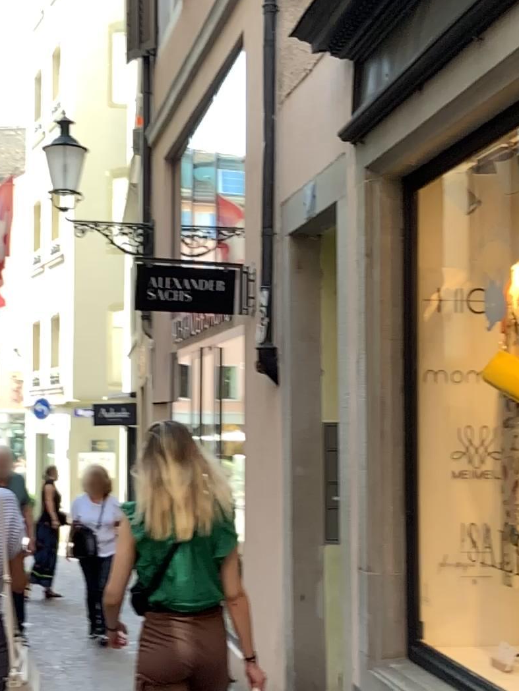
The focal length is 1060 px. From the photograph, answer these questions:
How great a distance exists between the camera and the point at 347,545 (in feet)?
14.8

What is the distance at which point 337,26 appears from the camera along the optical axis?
4.23 metres

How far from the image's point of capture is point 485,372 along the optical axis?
4.21 metres

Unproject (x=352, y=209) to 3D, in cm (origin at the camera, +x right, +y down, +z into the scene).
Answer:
(39, -57, 450)

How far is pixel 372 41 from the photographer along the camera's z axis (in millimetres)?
4174

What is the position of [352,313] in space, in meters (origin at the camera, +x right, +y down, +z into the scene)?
(0.39, -0.14, 4.51)

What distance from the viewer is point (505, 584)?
4.15m

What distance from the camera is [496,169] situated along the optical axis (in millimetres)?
4366

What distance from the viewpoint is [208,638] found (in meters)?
3.56

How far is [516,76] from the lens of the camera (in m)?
3.19

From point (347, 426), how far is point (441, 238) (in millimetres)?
889

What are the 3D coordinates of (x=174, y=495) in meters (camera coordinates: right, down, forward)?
(-0.28, 0.50, 3.50)

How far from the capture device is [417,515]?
4576mm
